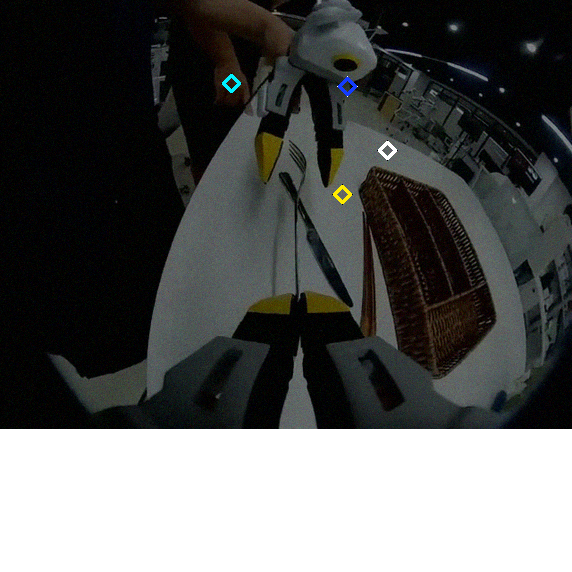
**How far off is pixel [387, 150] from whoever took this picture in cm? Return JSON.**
{"result_cm": 54.7}

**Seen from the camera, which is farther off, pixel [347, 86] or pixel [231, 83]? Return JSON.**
{"result": "pixel [231, 83]"}

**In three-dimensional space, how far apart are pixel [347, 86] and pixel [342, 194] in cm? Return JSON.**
{"result_cm": 18.6}

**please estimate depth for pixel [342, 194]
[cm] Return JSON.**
{"result_cm": 32.4}

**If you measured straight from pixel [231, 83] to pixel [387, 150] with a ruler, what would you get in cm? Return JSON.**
{"result_cm": 50.8}

